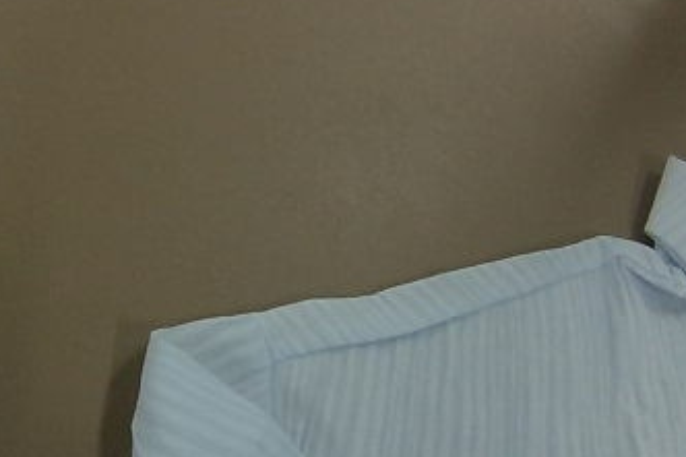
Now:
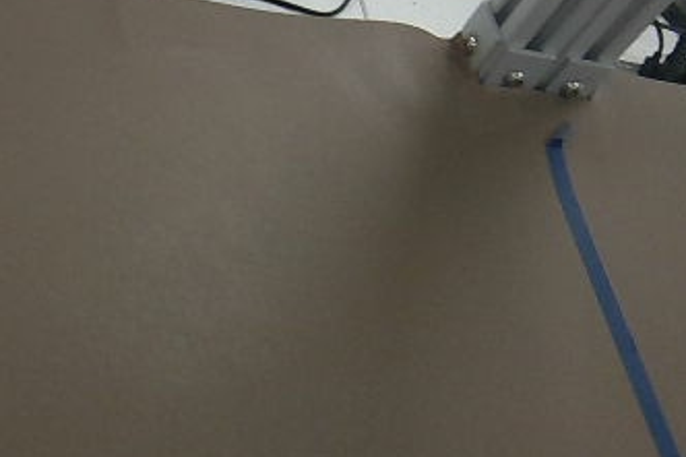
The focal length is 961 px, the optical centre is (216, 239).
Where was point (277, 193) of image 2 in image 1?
[479, 53]
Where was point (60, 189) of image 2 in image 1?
[271, 3]
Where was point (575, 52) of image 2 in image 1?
out of view
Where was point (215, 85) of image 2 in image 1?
out of view
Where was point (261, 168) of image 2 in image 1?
[468, 26]
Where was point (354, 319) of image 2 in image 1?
[529, 184]
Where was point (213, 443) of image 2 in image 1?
[368, 256]
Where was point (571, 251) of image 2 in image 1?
out of view
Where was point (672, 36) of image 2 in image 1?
out of view
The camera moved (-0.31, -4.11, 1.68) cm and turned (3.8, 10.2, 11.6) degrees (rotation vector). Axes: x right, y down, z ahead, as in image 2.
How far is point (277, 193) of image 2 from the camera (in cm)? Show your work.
In image 1: (479, 53)
Lens distortion: small
With the camera's turn undone = (479, 53) rotated by (-3.8, -10.2, -11.6) degrees = (267, 92)
Parallax in y = 92 − 193 = -101 px
Pixels from centre = 92 − 239 = -147 px
Depth = (focal length × move down − pixels from centre × move ahead) ÷ parallax = (961 × (-4.11) − (-147) × 1.68) ÷ (-101) = (-3949.71 − (-246.96)) ÷ (-101) = -3702.75 ÷ (-101) = 36.7 cm
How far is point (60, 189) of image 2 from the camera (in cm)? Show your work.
In image 1: (271, 3)
Lens distortion: small
With the camera's turn undone = (271, 3) rotated by (-3.8, -10.2, -11.6) degrees = (59, 78)
Parallax in y = 78 − 189 = -111 px
Pixels from centre = 78 − 239 = -161 px
Depth = (focal length × move down − pixels from centre × move ahead) ÷ parallax = (961 × (-4.11) − (-161) × 1.68) ÷ (-111) = (-3949.71 − (-270.48)) ÷ (-111) = -3679.23 ÷ (-111) = 33.1 cm
